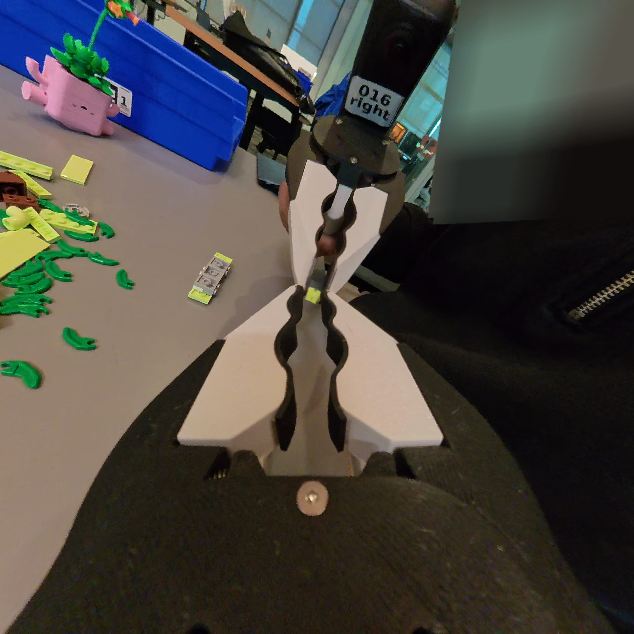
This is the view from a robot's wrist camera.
Can you tell how far the surface at column 179, row 36 is from the camera?
about 474.2 centimetres

Report the depth value at the surface at column 228, row 237.
about 30.9 centimetres

Give the depth of the surface at column 341, row 566 relative to the camera.
about 4.2 centimetres

Is the camera closer to the surface at column 538, row 462 than to the surface at column 305, row 147? Reply YES or NO.
YES

Depth reading at the surface at column 387, row 244?
about 34.6 centimetres

Where along the depth axis is the surface at column 109, row 154, counting from the camera?
about 30.1 centimetres

How far is the surface at column 305, row 147 from the surface at column 387, row 244?
about 18.4 centimetres

